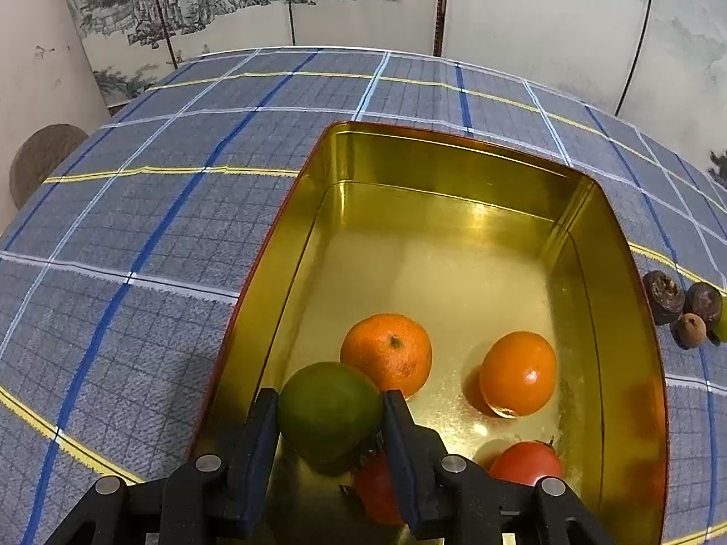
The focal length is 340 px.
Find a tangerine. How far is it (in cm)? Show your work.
Location: (390, 348)
Opposite edges: (355, 325), (427, 377)
Size in the image = sqrt((427 - 355)^2 + (377 - 325)^2) = 89 px
Real size ≈ 3.6 cm
Distance = focal length * real size / size in the image = 340 * 3.6 / 89 = 13.8 cm
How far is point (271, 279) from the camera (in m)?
0.143
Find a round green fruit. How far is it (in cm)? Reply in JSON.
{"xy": [328, 405], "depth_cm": 10.3}
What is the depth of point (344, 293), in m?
0.175
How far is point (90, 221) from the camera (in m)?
0.227
